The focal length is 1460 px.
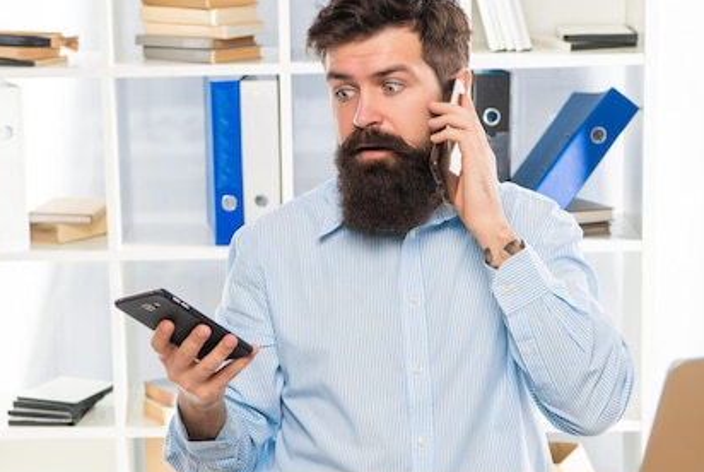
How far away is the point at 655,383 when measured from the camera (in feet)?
11.2

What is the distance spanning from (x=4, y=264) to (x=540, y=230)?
186cm

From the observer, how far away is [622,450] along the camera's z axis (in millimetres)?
3715

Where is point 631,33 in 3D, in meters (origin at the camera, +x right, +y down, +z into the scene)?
(0.63, -0.45, 3.32)

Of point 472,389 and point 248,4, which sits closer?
point 472,389

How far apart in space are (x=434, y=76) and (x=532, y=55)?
98 centimetres

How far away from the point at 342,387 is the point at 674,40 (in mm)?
1779

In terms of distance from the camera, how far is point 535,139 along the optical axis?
369cm

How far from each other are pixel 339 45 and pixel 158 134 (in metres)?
1.45

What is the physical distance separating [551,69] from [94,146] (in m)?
1.16

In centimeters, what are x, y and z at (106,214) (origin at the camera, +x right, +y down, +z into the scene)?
(-57, -5, 337)

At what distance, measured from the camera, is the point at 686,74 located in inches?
143

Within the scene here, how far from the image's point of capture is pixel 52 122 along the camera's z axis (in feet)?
12.0

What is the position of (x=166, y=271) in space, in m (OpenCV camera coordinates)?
(-0.47, 0.09, 3.73)

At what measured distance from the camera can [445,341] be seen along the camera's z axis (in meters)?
2.22

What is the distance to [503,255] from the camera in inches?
85.0

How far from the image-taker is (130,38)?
11.9 feet

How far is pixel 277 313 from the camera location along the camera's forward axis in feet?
7.47

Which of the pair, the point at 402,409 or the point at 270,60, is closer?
the point at 402,409

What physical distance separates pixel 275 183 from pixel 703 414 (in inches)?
78.3

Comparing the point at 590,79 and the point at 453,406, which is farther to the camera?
the point at 590,79
